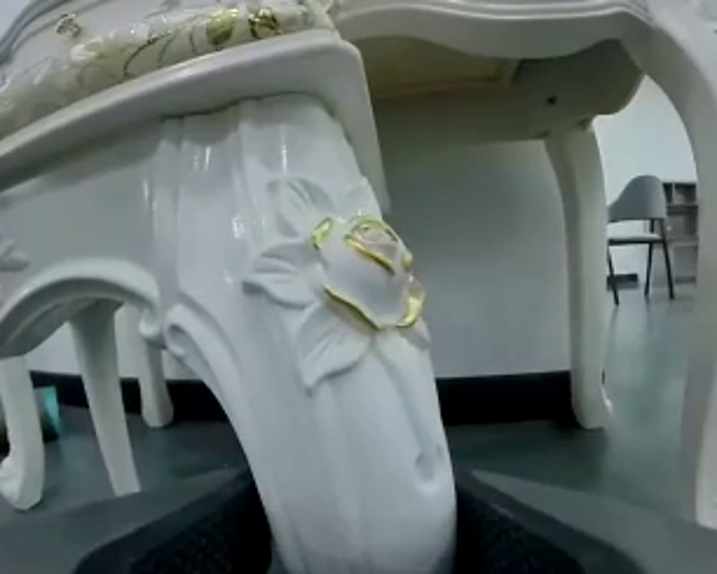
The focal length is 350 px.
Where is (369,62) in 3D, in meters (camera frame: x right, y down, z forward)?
(0.014, -0.313, 0.443)

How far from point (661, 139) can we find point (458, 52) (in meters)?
3.916

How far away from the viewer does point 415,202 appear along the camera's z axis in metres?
0.657

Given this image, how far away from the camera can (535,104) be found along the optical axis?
509mm

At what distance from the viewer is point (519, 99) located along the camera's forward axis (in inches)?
20.34

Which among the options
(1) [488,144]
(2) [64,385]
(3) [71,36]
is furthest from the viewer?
(2) [64,385]

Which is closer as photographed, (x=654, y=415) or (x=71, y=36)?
(x=71, y=36)

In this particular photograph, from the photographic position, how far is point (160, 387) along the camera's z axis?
73.0 centimetres

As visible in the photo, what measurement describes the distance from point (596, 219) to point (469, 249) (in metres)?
0.230

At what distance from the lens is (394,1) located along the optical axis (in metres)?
0.244

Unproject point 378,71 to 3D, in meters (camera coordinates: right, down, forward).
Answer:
(0.029, -0.318, 0.475)

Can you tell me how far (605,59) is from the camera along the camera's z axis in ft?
1.136

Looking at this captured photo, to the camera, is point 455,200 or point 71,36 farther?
point 455,200

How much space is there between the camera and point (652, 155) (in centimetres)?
279.1

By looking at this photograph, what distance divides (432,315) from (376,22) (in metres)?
0.513

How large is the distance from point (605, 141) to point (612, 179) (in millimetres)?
384

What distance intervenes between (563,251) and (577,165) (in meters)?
0.169

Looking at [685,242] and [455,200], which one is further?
[685,242]

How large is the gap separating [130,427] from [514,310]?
913mm

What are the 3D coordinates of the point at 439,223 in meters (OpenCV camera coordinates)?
(0.153, -0.120, 0.653)

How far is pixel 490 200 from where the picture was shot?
63.0cm

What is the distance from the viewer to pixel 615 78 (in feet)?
1.144

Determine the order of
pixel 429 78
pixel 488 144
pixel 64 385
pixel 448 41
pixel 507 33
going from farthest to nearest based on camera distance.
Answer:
pixel 64 385 > pixel 488 144 > pixel 429 78 > pixel 448 41 > pixel 507 33
